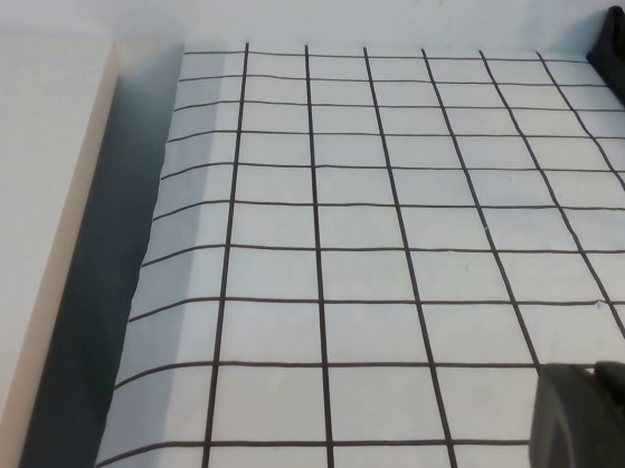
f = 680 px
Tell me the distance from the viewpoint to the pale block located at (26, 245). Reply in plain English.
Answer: Roughly 0.381 meters from the viewpoint.
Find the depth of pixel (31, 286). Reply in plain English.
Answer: 0.359 meters or so.
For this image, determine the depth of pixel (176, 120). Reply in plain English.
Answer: Depth: 0.512 meters.
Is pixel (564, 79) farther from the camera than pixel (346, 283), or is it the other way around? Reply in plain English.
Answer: The farther one is pixel (564, 79).
